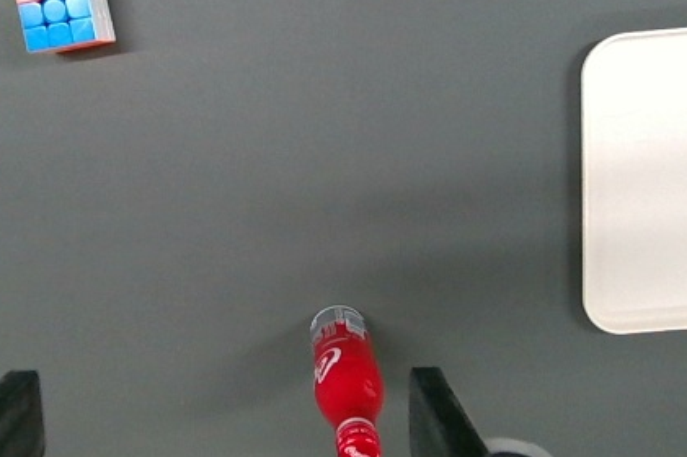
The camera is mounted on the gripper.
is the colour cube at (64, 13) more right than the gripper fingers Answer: No.
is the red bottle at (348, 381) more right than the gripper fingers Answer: Yes.
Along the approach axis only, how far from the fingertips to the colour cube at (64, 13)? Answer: I'd say 342 millimeters.
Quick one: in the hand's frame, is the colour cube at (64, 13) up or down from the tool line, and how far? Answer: Move 115 millimeters up.
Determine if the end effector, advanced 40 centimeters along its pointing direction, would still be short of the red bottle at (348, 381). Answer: No.
